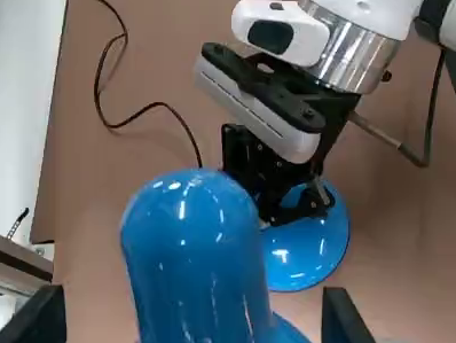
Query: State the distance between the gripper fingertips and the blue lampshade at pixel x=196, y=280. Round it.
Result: 1cm
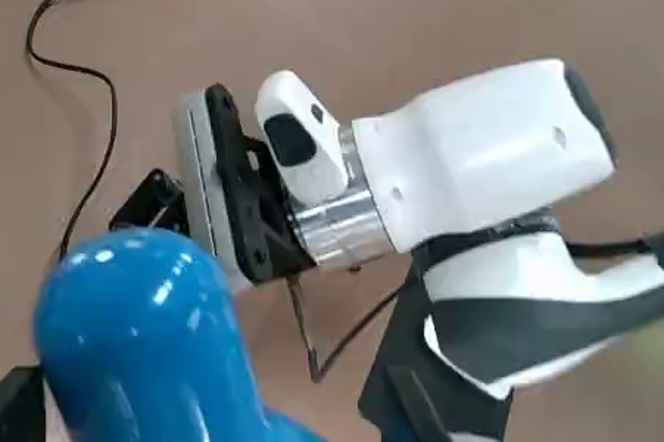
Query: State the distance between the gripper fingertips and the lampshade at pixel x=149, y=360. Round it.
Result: 4cm
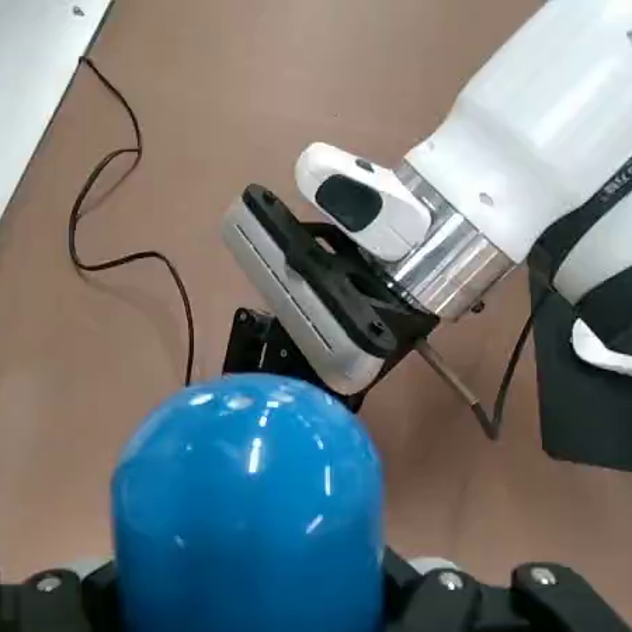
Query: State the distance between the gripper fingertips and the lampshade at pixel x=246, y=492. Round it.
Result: 7cm
